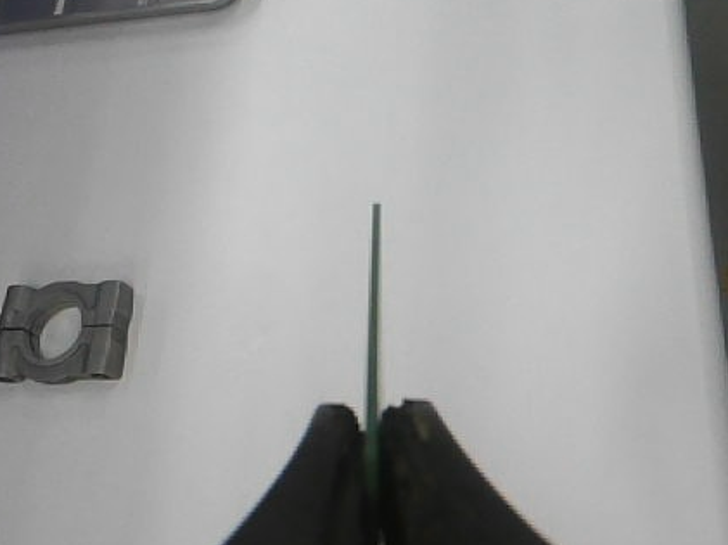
what is distance of the spot at pixel (701, 333) to the camera
11.1 in.

What distance separates the spot at pixel (554, 388) from the camera?
11.3 in.

How far is the spot at pixel (108, 237) from me, looking through this camera?
14.1 in.

i need the depth for the spot at pixel (123, 480)
12.4 in.

From the camera, how far is the spot at pixel (638, 442)?
10.8 in.

Is the spot at pixel (447, 506) more remote from the camera than the spot at pixel (682, 250)?
No.

Kindly provide the distance between the spot at pixel (447, 506) and the spot at pixel (554, 388).
8.1 in.

